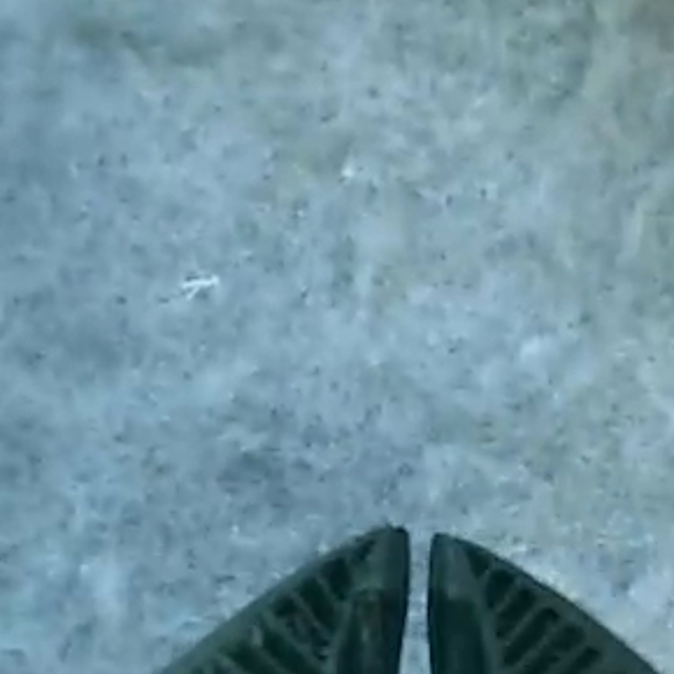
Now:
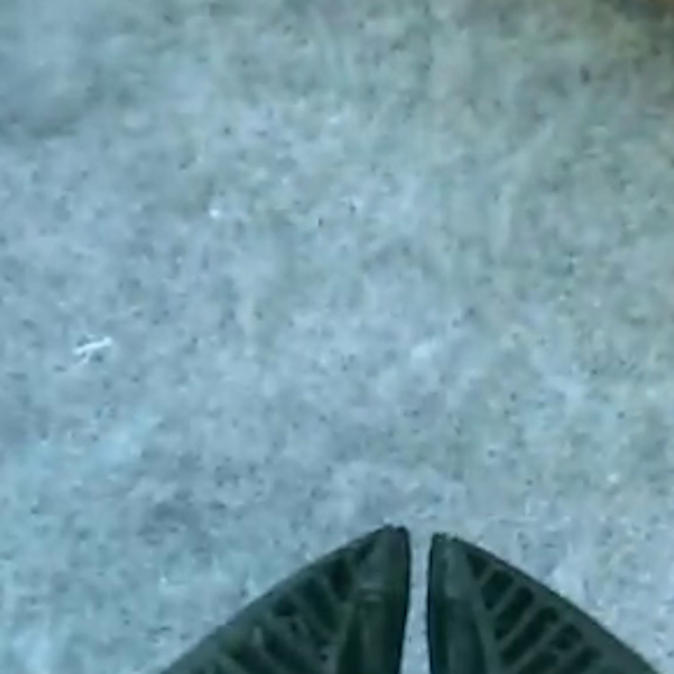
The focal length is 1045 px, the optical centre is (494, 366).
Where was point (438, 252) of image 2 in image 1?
[562, 251]
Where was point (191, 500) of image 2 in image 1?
[277, 455]
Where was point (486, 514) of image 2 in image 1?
[570, 520]
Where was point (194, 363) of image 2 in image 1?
[300, 319]
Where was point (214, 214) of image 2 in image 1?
[347, 174]
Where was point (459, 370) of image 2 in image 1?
[566, 372]
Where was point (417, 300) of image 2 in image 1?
[534, 296]
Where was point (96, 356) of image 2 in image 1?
[201, 294]
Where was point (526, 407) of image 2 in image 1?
[627, 421]
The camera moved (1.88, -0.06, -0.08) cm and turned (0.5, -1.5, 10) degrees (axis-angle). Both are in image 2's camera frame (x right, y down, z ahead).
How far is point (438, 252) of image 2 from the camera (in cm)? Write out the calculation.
In image 1: (562, 251)
Lens distortion: small
With the camera's turn undone = (562, 251) rotated by (-0.5, 1.5, -10) degrees = (569, 248)
Disparity in x = 569 − 438 = 131 px
Pixels from centre = 569 − 494 = 75 px
Depth = (focal length × move right − pixels from centre × move ahead) / disparity = (1045 × 1.88 − 75 × (-0.08)) / 131 = (1964.6 − (-6)) / 131 = 1970.6 / 131 = 15.0 cm
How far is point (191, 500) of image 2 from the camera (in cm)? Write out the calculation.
In image 1: (277, 455)
Lens distortion: small
With the camera's turn undone = (277, 455) rotated by (-0.5, 1.5, -10) degrees = (324, 498)
Disparity in x = 324 − 191 = 133 px
Pixels from centre = 324 − 494 = -170 px
Depth = (focal length × move right − pixels from centre × move ahead) / disparity = (1045 × 1.88 − (-170) × (-0.08)) / 133 = (1964.6 − 13.6) / 133 = 1951 / 133 = 14.7 cm
